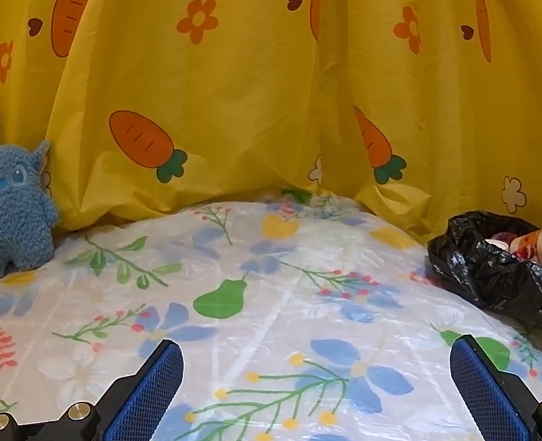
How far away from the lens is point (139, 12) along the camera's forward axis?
0.454 m

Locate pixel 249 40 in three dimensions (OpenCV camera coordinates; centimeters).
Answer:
(-4.2, -28.3, 46.6)

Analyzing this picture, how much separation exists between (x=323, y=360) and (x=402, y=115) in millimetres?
423

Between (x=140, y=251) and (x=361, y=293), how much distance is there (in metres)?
0.311

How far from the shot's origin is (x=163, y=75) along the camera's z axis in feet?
1.672

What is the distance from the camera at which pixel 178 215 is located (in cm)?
53.8

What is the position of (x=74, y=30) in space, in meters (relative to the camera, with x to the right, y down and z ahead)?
(-0.342, -0.325, 0.417)

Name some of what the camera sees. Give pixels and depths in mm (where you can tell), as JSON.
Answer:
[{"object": "fuzzy blue plush monster", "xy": [4, 215]}, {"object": "bench", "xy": [267, 296], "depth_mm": 375}, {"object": "shiny yellow curtain", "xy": [267, 69], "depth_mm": 488}]

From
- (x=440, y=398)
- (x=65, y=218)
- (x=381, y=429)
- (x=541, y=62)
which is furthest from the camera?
(x=65, y=218)

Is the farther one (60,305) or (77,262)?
(77,262)

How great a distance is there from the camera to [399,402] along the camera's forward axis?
0.222m

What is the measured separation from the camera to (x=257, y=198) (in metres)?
0.625

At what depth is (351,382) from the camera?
249mm

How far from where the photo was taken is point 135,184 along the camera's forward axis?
0.538 meters

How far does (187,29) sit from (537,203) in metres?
0.665

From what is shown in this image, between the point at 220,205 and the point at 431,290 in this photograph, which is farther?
the point at 220,205

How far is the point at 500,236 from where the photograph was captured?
0.436 metres

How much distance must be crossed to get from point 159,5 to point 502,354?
2.309ft
